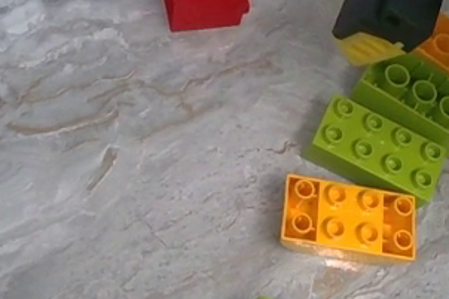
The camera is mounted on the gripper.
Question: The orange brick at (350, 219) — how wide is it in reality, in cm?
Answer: Around 3.3 cm.

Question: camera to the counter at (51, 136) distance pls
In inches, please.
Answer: Around 10.9 in.

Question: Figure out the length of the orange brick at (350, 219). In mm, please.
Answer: Around 62 mm.

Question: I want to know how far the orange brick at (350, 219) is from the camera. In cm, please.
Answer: Around 26.8 cm.

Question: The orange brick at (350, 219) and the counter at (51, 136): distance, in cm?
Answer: Around 14.6 cm.

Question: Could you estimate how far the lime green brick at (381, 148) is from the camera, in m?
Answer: Around 0.284 m.

